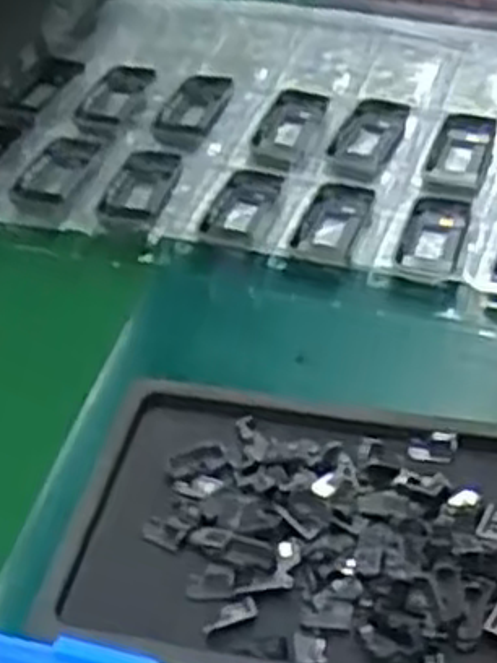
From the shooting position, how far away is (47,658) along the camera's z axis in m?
0.371

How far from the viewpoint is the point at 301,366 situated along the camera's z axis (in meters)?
0.582

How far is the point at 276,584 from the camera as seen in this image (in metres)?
0.439

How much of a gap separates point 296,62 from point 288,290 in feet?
0.742

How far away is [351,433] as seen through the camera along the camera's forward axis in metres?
0.507

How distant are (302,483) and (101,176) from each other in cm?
30.0

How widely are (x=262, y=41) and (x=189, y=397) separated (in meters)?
0.362

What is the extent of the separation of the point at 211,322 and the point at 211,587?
202 millimetres

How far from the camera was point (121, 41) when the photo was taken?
0.816 metres

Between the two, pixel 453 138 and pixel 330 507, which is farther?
pixel 453 138

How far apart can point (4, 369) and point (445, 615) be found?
0.324 metres

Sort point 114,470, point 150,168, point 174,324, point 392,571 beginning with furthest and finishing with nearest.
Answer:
1. point 150,168
2. point 174,324
3. point 114,470
4. point 392,571

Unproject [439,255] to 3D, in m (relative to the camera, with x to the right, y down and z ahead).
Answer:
(0.113, -0.044, 0.631)

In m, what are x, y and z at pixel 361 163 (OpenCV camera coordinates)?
(0.072, -0.105, 0.691)

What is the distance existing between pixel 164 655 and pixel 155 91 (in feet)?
1.504

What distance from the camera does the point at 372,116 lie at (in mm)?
731

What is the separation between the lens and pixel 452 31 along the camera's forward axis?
804 mm

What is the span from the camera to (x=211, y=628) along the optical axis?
43.1 centimetres

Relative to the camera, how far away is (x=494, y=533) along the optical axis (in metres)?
0.459

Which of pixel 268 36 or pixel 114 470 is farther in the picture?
pixel 268 36

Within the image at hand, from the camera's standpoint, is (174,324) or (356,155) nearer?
(174,324)

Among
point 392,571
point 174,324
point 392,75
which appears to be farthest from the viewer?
point 392,75

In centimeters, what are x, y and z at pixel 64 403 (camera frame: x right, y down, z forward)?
(-11.2, 4.5, 64.7)
